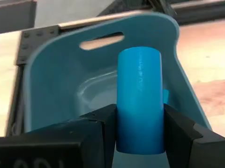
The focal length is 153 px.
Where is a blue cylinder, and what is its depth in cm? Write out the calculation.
Location: (140, 97)
Edge pixels: (140, 47), (140, 154)
Size in pixels = 154 − 47 = 107 px
True size ≈ 6.1 cm
Distance = focal length × true size ÷ size in pixels = 153 × 6.1 ÷ 107 = 8.7 cm
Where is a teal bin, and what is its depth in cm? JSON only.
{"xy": [60, 79], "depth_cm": 18.1}
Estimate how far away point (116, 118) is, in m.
0.093
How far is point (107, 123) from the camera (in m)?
0.073
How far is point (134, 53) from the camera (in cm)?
9.0
